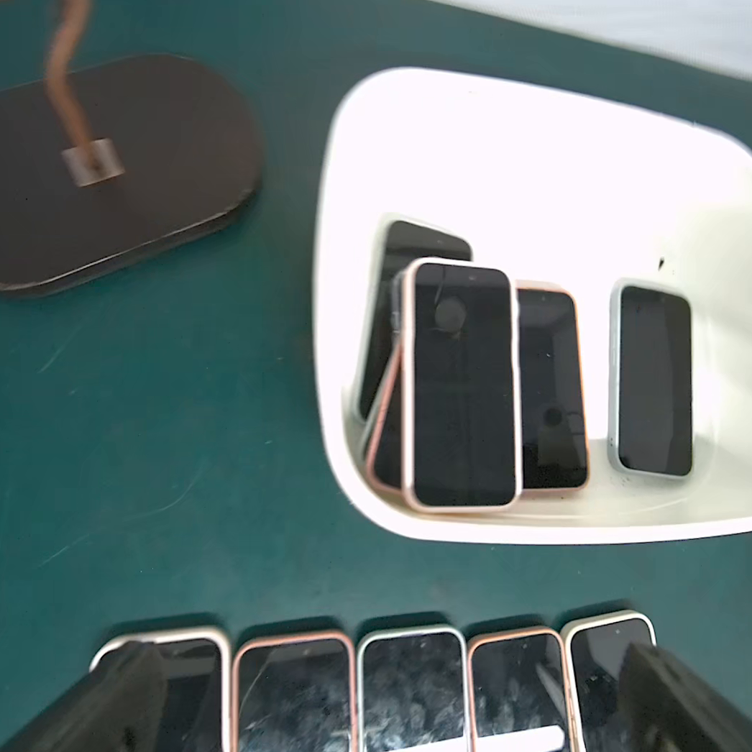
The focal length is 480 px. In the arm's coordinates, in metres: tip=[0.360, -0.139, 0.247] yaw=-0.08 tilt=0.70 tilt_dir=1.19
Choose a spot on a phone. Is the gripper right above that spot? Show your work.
Phone: at (522, 747)
Going straight down, the gripper lands at: (308, 553)
Gap right in the image ≈ 0.146 m
Gap up in the image ≈ -0.122 m
Image right, in the arm's axes = (cos(yaw), sin(yaw)) = (cos(-0.08), sin(-0.08)) = (0.997, -0.080)
Image up, in the arm's axes = (-sin(yaw), cos(yaw)) = (0.080, 0.997)
Move = gap right × image right + gap up × image up = 0.146 × (0.997, -0.080) + (-0.122) × (0.080, 0.997) = (0.136, -0.133) m
Goal = tip + move = (0.360, -0.139) + (0.136, -0.133) = (0.496, -0.272) m
Length of the move = √(0.136² + (-0.133)²) = 0.190 m
Lined up (within 0.02 m)? 0.190 ≥ 0.02, so no
